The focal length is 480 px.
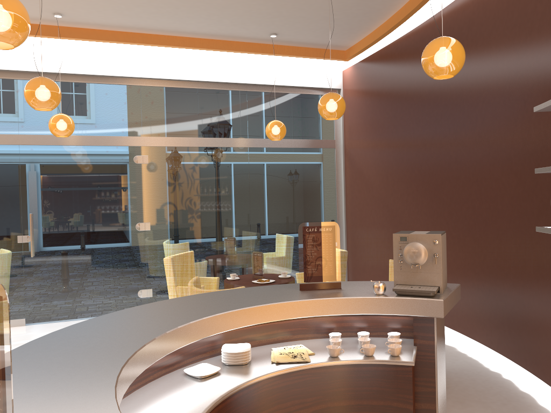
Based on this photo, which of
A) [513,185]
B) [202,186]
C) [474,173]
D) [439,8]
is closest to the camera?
[513,185]

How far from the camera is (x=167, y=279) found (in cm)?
568

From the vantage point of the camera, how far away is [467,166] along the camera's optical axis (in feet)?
16.8

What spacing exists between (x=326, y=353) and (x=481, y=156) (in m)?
3.19

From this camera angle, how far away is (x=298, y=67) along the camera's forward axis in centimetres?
784

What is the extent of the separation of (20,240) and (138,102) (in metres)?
2.54

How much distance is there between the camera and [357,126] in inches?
302

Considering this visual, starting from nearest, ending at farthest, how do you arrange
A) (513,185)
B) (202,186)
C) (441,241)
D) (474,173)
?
(441,241) < (513,185) < (474,173) < (202,186)

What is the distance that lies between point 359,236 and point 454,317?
2499mm

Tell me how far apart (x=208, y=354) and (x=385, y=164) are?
498cm

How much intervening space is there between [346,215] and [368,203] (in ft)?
2.59

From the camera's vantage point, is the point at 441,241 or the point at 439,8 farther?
the point at 439,8

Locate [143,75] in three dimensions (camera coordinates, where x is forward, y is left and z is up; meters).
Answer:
(7.02, 1.94, 1.93)

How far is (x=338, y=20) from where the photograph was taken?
6.30 meters

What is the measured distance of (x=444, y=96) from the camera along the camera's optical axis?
5.53 m

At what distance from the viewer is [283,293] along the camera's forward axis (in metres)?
2.84

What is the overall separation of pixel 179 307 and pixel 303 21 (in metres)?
4.91

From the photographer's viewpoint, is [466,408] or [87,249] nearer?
[466,408]

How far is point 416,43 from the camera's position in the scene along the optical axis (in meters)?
6.09

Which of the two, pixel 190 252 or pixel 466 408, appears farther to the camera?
pixel 190 252

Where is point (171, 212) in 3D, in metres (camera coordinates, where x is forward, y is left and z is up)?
(7.26, 1.58, -0.09)

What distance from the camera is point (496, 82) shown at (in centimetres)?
455

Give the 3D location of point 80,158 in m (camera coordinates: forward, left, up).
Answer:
(6.82, 2.79, 0.69)
